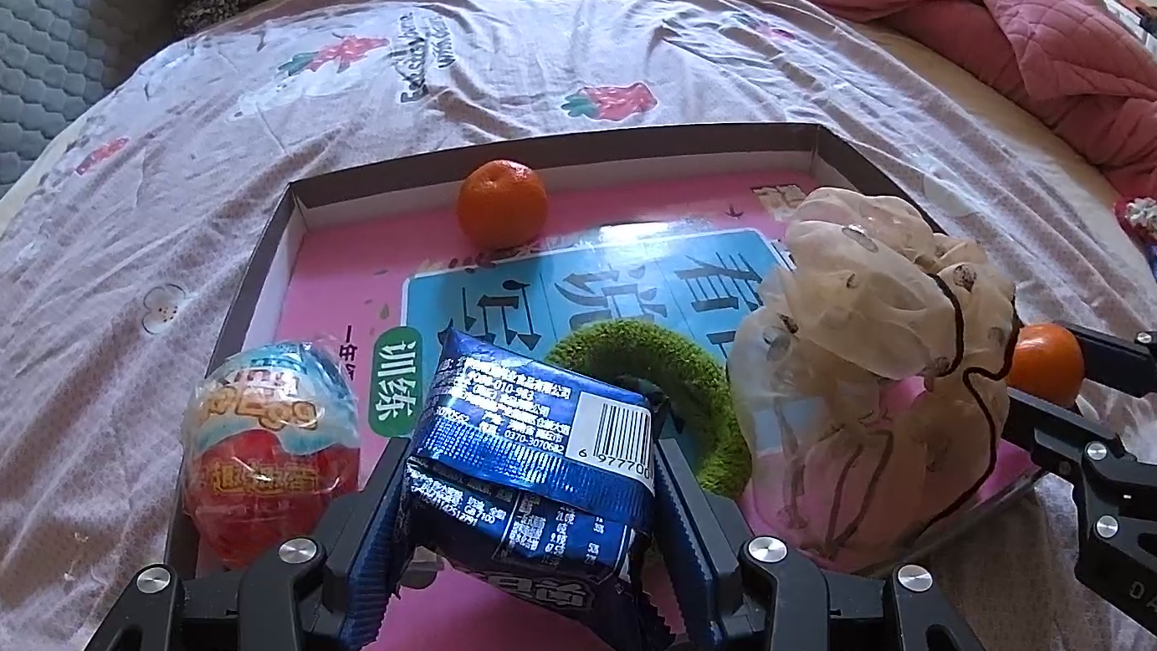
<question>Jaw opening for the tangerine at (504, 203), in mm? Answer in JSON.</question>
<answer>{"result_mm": 41}</answer>
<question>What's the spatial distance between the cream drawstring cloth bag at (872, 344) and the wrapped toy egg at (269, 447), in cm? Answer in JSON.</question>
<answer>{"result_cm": 14.2}</answer>
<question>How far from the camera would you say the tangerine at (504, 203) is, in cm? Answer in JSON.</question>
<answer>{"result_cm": 21.6}</answer>
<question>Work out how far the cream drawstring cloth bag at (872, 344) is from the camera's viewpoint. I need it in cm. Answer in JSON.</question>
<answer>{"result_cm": 9.6}</answer>
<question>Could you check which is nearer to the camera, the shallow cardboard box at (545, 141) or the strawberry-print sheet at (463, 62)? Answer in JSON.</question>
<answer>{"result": "shallow cardboard box"}</answer>
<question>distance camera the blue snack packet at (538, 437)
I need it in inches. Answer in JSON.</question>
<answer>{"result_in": 4.1}</answer>
